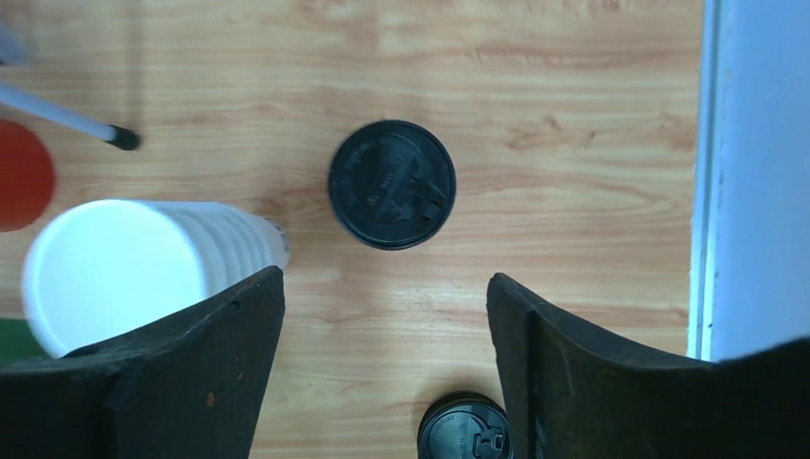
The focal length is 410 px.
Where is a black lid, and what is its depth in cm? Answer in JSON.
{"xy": [392, 174], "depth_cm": 27.3}
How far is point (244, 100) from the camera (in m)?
0.386
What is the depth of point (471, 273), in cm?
39.7
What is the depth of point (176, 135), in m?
0.387
